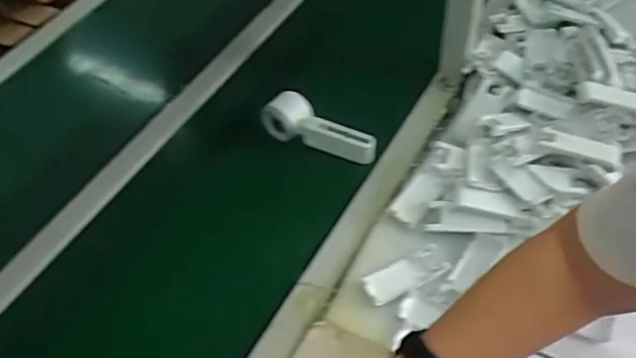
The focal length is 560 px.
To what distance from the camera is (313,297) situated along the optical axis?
666 millimetres

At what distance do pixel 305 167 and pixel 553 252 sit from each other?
443mm

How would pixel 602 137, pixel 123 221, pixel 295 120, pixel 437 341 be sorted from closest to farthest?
pixel 437 341
pixel 123 221
pixel 602 137
pixel 295 120

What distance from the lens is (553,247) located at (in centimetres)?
43.7

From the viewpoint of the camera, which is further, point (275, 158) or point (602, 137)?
point (275, 158)

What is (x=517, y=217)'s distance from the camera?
2.221 feet

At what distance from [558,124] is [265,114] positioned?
39.0cm

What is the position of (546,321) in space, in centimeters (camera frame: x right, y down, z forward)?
(17.9, 11.2, 43.4)

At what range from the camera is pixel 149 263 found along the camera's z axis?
2.071 feet

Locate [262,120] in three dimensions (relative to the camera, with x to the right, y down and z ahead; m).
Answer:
(-0.078, -0.081, 0.802)

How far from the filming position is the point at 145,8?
119.7 cm

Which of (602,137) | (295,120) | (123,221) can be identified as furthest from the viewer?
(295,120)

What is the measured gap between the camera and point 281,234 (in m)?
0.716

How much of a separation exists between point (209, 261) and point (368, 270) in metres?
0.190

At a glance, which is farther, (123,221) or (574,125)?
(574,125)

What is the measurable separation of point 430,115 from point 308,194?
0.687 feet

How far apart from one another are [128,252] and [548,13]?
68.3cm

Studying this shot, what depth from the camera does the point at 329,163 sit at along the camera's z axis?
2.666 feet

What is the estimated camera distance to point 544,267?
0.440m

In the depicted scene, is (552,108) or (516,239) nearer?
(516,239)

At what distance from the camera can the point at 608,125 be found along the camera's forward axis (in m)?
0.726

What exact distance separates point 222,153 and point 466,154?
1.090ft

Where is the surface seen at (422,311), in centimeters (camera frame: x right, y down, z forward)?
(12.1, 15.2, 63.7)
